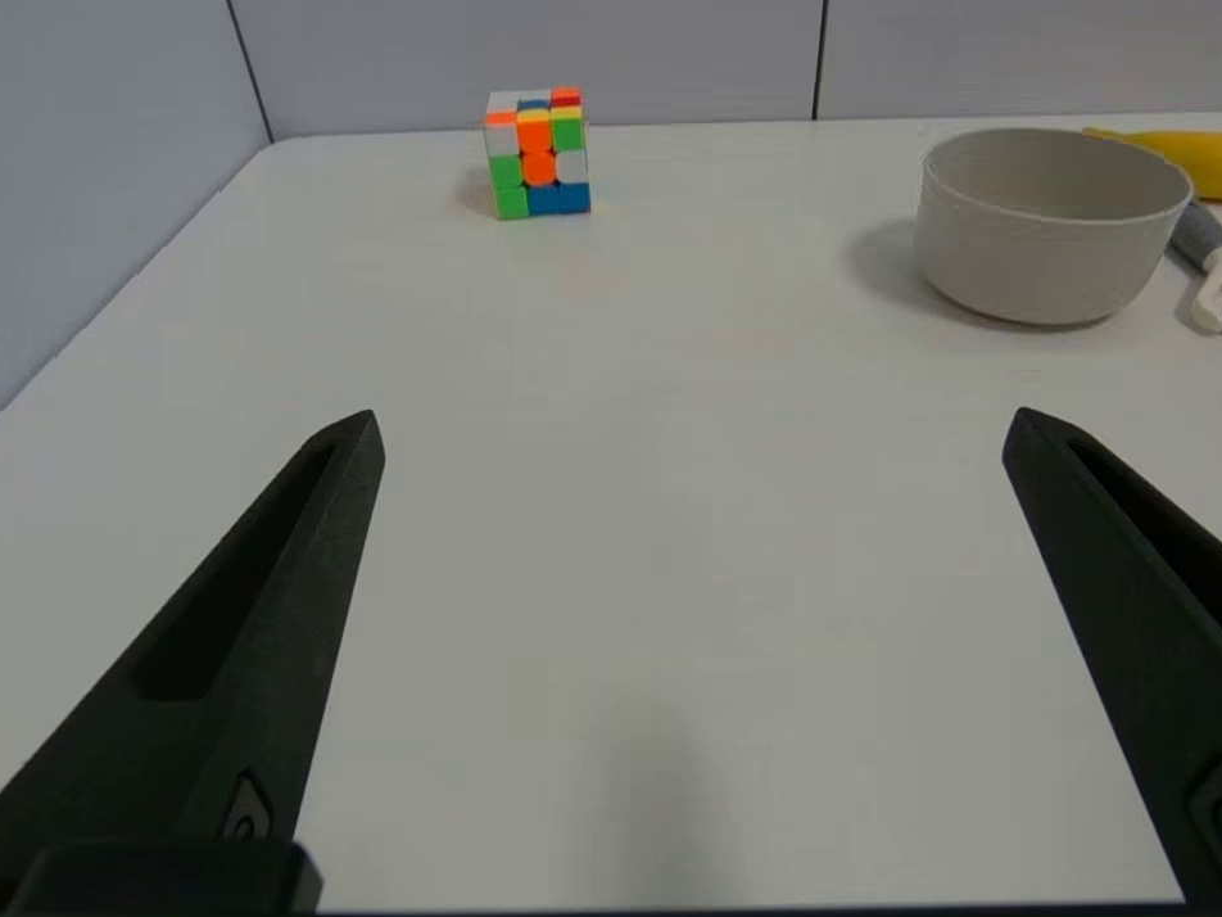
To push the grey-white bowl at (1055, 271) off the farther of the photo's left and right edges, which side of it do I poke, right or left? right
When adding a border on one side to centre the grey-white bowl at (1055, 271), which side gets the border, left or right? right
